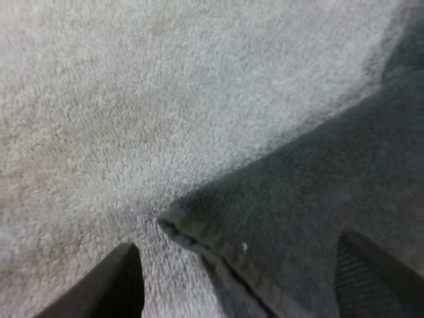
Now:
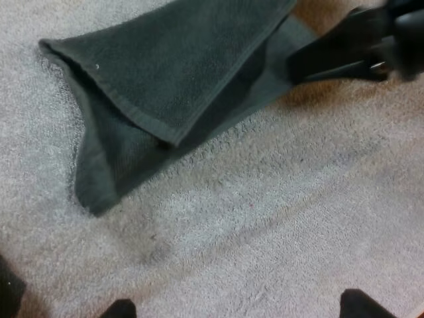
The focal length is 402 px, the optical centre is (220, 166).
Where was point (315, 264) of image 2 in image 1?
out of view
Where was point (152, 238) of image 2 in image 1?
out of view
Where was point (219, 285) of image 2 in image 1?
out of view
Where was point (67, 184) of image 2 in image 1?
out of view
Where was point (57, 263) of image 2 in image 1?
out of view
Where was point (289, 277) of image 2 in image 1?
out of view
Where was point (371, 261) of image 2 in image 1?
out of view
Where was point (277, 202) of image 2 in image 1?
out of view
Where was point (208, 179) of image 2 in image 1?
out of view
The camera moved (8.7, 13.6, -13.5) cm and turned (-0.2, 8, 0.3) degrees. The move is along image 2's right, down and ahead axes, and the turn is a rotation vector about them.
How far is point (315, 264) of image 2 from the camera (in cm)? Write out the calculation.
Match in image 1: out of view, so can't triangulate
Depth by eye ~ 36.6 cm
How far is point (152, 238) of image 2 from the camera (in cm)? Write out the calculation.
Match in image 1: out of view, so can't triangulate
Depth by eye ~ 32.6 cm
